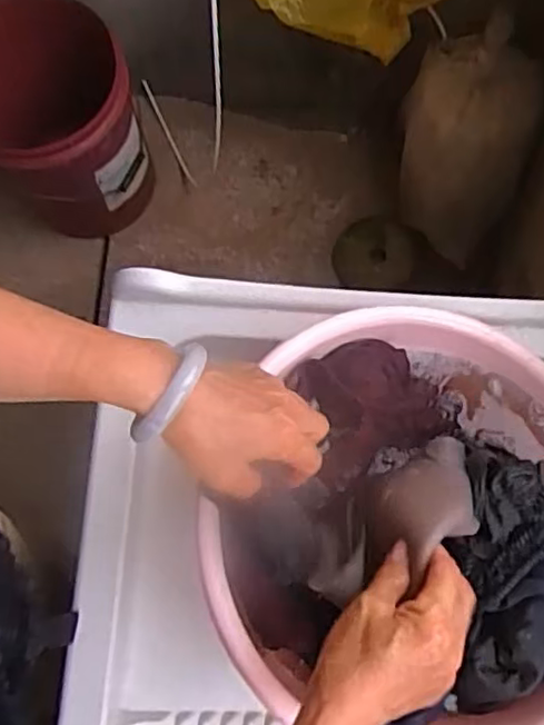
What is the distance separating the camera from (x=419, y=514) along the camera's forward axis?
472 mm

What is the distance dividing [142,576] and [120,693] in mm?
99

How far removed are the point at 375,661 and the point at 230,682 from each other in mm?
294

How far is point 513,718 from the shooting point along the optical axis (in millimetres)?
541

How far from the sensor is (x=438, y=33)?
4.313 feet

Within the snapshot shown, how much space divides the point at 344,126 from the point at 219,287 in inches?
42.17

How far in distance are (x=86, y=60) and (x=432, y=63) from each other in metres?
0.59

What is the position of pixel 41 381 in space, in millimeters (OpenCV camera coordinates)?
(-131, 12, 420)

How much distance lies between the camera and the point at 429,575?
42.3cm

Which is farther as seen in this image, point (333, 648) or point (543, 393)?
point (543, 393)

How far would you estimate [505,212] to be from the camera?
138.7 centimetres

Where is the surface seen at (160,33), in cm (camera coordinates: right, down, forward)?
(-21.2, -64.7, 144.5)

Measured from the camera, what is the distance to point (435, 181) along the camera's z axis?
4.520 feet

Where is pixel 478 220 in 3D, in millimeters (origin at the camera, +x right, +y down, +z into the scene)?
(425, -286, 1424)

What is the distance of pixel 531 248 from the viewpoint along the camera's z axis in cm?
138.7

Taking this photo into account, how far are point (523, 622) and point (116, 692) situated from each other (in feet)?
1.15

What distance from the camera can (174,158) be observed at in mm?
1598

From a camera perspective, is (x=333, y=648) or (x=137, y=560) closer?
(x=333, y=648)

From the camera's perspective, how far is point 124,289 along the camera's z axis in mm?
659

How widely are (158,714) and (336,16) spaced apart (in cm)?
95.4

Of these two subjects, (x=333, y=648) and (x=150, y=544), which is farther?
(x=150, y=544)
